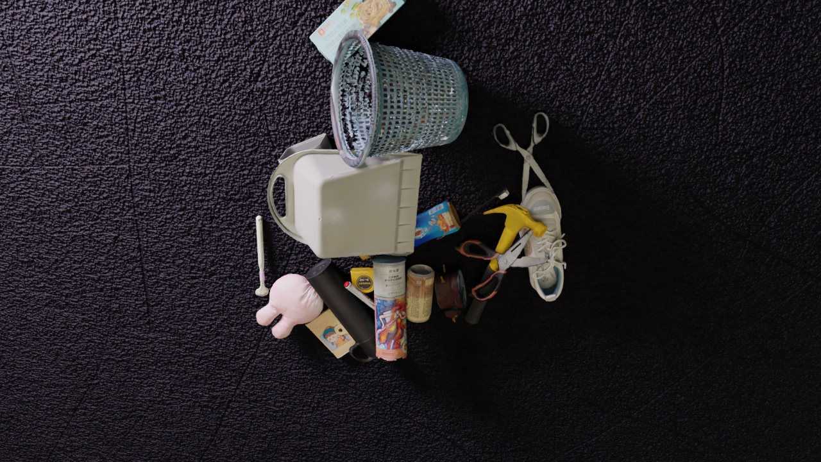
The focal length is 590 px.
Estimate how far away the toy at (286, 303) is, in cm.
130.7
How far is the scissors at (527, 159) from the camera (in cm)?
113.9
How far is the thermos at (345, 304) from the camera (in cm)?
128.8
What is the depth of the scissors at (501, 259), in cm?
118.7
